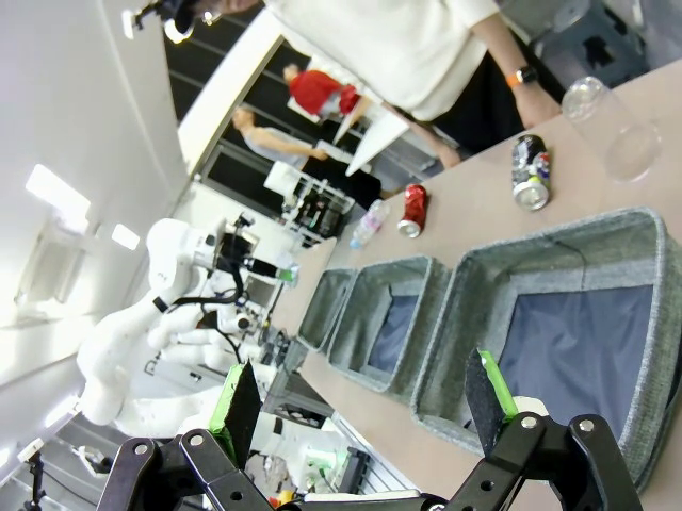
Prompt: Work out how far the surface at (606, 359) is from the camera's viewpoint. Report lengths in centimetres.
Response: It's 29.7 cm away.

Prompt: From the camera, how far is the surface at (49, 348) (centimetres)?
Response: 294.6 cm from the camera.

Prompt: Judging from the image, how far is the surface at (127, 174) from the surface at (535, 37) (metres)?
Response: Around 3.971 m, point to point.

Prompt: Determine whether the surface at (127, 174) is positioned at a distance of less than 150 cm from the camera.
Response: Nope.

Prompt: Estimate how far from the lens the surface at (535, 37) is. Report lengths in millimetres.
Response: About 2486 mm from the camera.

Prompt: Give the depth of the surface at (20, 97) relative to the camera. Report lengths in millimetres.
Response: About 1400 mm from the camera.

